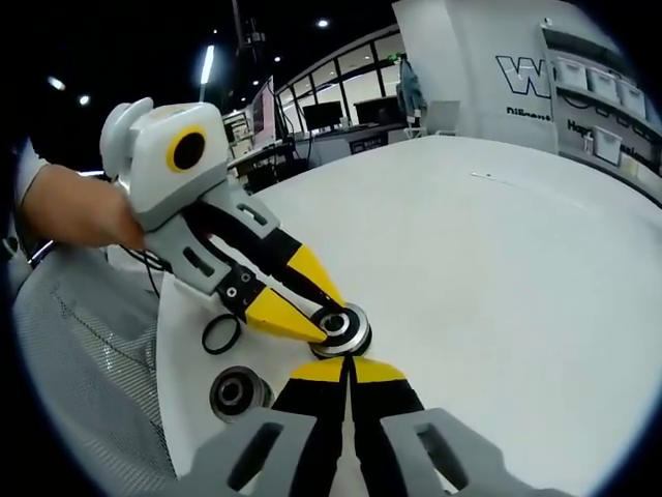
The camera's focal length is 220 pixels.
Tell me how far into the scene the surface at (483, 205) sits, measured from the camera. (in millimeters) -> Roughly 254 mm.
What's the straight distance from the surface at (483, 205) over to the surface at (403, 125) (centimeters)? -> Roughly 209.1 cm.
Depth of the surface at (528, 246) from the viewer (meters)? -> Roughly 0.168 m.
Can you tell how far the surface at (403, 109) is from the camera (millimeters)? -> Roughly 1801 mm.
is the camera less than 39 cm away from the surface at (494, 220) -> Yes.
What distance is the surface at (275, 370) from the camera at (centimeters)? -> Roughly 13.5 cm.
